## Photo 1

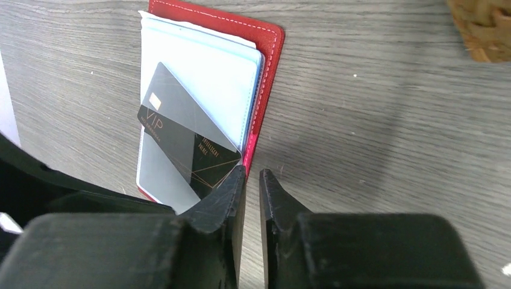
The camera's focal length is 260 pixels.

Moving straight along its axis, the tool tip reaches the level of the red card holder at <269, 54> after four centimetres.
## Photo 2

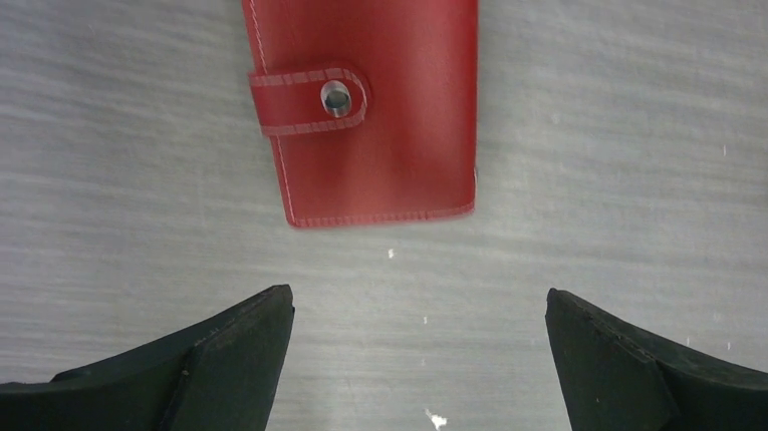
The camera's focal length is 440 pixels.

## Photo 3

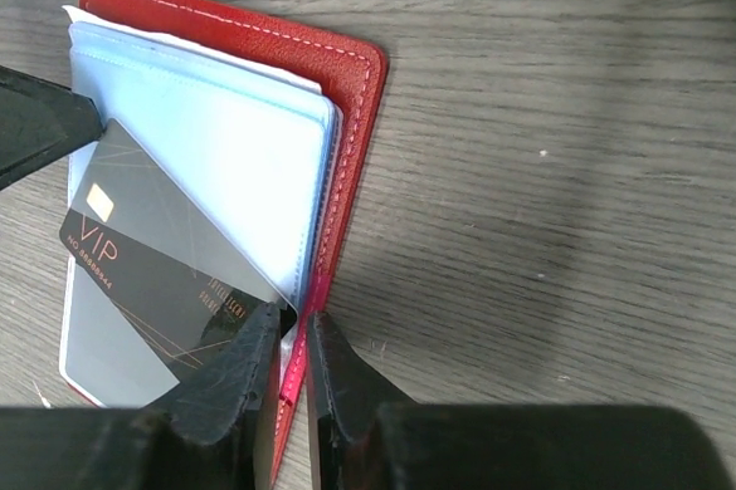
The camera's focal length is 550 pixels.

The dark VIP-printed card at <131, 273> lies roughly six centimetres from the fingertips.
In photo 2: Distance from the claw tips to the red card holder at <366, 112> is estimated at seven centimetres.
